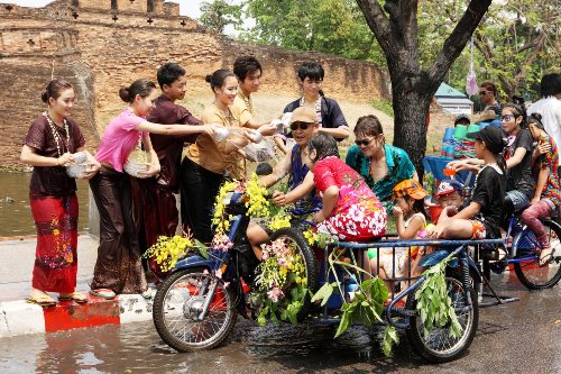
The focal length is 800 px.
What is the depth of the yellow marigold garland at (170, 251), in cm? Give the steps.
Edges: (189, 236), (159, 267)
Physical span ≈ 31.9 cm
Apparent span = √((189 - 159)² + (267 - 236)²) = 43 px
Distance from the camera = focal length · physical span / apparent span = 800 · 31.9 / 43 = 593.5 cm
